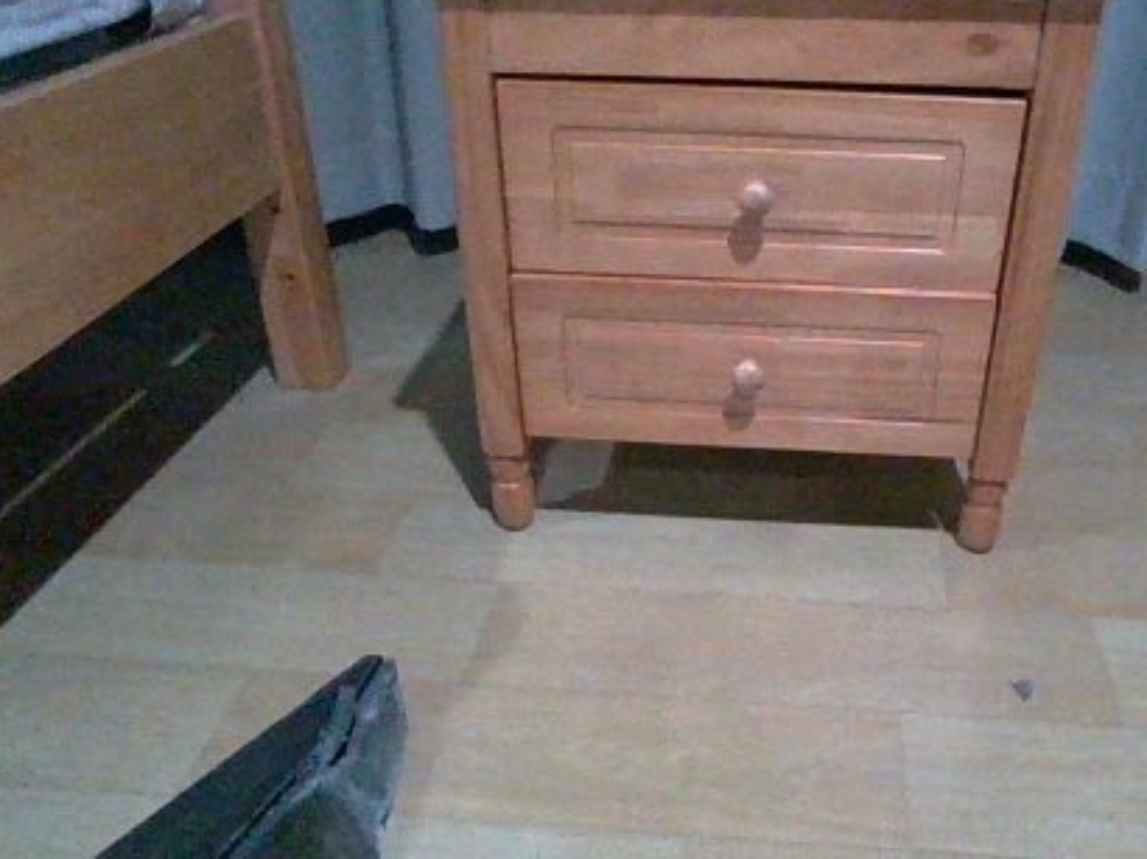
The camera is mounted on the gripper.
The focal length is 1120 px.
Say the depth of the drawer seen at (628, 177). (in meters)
Approximately 0.797 meters.
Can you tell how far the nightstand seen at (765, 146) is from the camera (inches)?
Roughly 30.9 inches from the viewpoint.
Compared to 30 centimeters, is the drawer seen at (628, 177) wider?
nope
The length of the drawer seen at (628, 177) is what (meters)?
0.364 meters end to end.
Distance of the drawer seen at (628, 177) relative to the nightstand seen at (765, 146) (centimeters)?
That's roughly 10.0 centimeters.
